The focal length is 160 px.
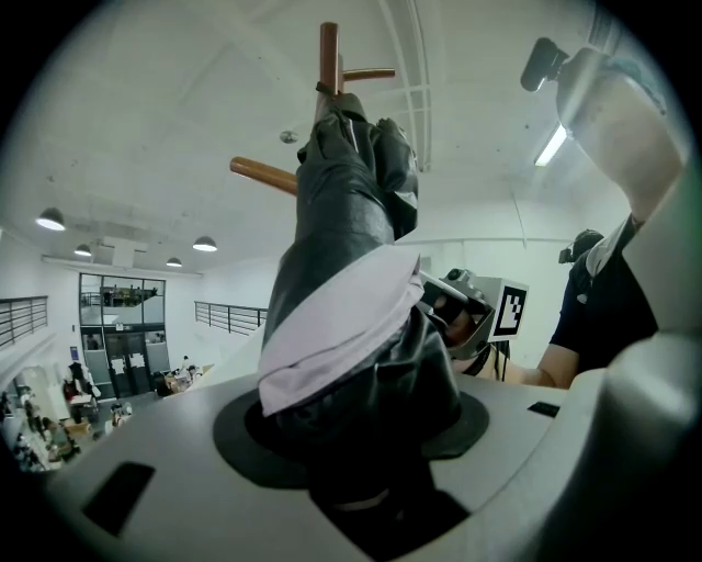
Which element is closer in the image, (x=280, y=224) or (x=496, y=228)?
(x=496, y=228)

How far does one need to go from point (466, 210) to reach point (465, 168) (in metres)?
0.83

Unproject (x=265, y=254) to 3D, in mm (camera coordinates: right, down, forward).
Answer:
(-2145, -706, 3895)

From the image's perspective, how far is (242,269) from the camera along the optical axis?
4.59 meters

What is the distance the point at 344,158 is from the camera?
10.3 centimetres

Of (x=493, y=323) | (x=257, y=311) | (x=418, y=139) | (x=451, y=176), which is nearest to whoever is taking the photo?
(x=493, y=323)

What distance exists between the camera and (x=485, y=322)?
14.5 cm

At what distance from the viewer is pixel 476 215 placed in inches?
89.57

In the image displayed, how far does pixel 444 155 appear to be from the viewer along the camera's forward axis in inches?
81.99

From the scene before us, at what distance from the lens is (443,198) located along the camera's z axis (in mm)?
2448

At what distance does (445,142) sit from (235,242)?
537.9cm

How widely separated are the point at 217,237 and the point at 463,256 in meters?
6.17

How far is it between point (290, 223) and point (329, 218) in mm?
3788

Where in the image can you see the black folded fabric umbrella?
[349, 242]

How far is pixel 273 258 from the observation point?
3.96 metres

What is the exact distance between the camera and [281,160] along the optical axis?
231.9cm

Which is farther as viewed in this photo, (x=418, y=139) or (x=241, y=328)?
(x=241, y=328)

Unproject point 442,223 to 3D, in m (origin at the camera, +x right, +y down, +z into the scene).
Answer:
(1.534, -0.981, 2.480)
